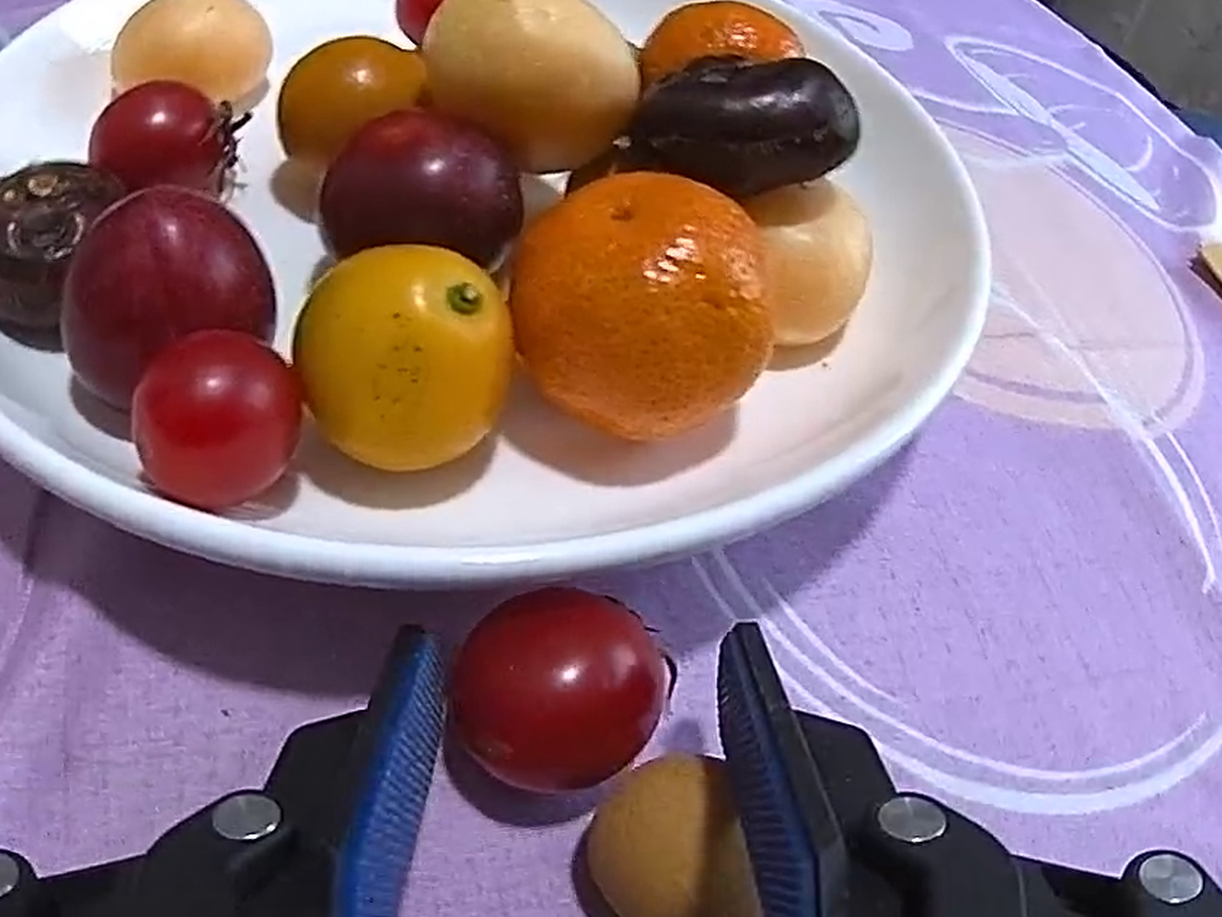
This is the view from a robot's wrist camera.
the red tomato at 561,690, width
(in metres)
0.03 metres
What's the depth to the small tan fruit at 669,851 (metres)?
0.11 metres
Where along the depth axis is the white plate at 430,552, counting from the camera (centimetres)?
12 centimetres
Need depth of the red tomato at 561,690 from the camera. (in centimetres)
12 centimetres
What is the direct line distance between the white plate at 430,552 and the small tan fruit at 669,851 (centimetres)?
5 centimetres
